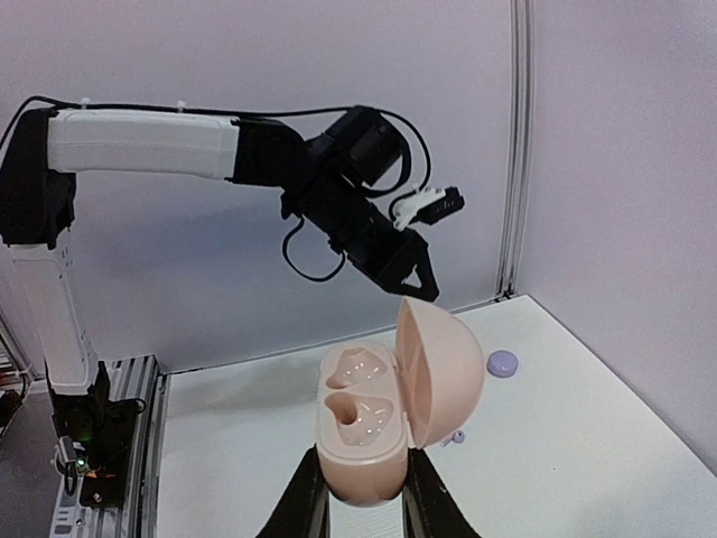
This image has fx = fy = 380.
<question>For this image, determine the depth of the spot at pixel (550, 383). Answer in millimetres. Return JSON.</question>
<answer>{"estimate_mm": 519}</answer>
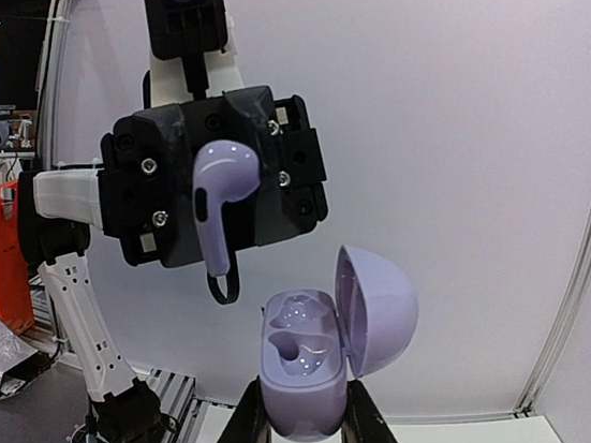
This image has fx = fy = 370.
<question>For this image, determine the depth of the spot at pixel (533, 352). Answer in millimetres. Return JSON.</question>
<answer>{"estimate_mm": 630}</answer>
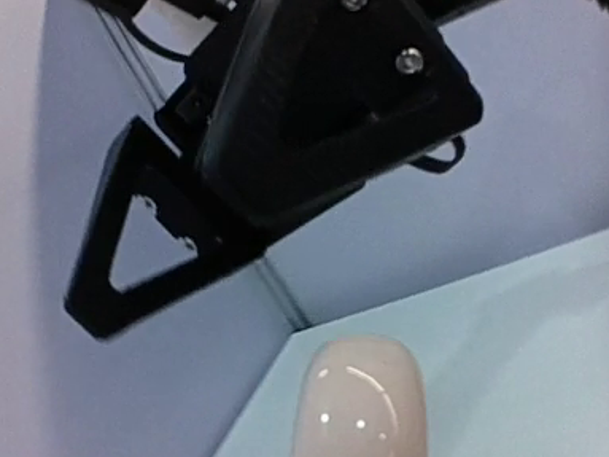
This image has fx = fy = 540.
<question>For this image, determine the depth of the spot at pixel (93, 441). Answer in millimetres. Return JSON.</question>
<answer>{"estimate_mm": 637}</answer>
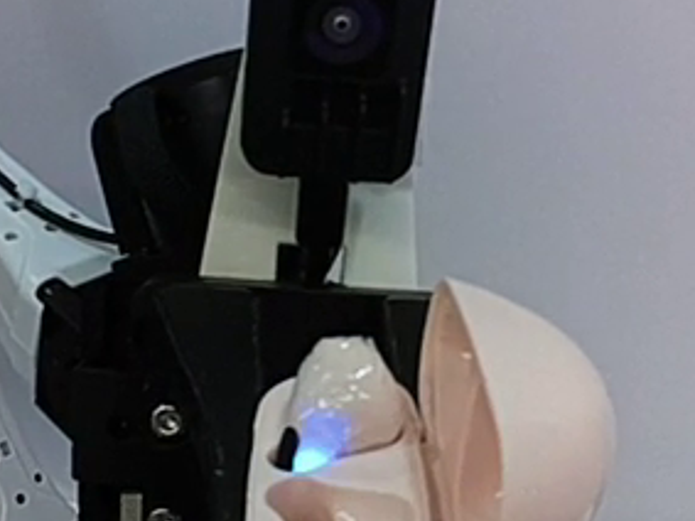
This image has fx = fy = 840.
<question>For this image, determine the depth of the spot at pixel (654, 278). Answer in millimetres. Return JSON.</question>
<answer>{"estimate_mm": 564}</answer>
